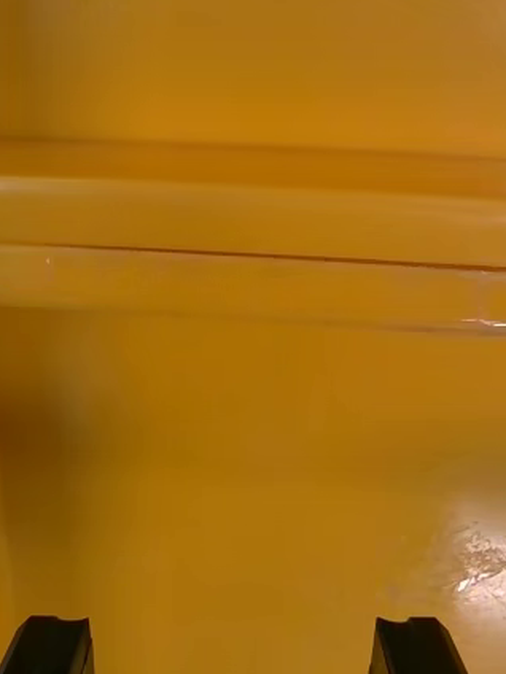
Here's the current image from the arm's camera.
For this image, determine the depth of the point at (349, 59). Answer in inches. Close to 7.3 in.
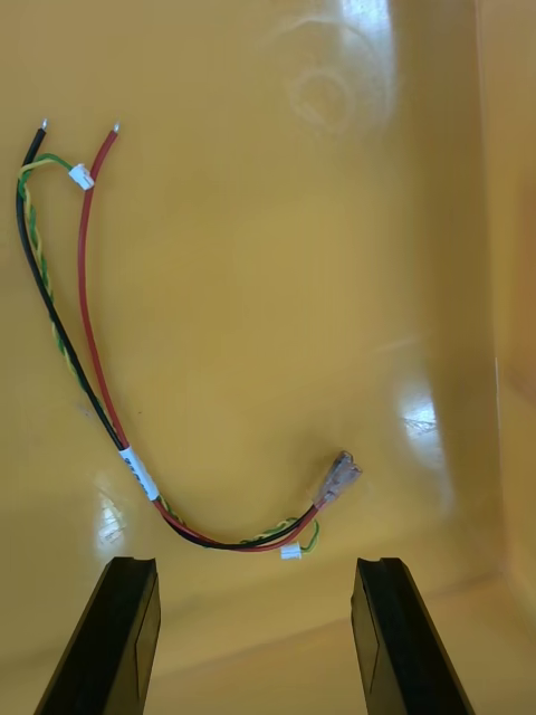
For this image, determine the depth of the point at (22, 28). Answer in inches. Close to 4.2 in.
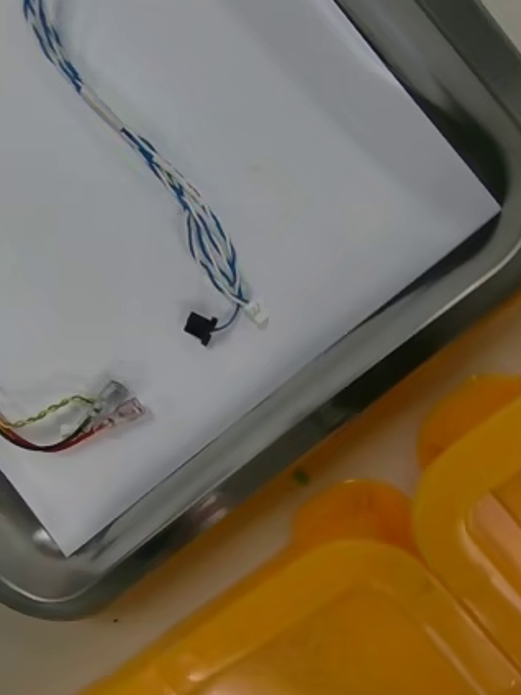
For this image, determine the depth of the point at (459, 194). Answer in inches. Close to 8.5 in.
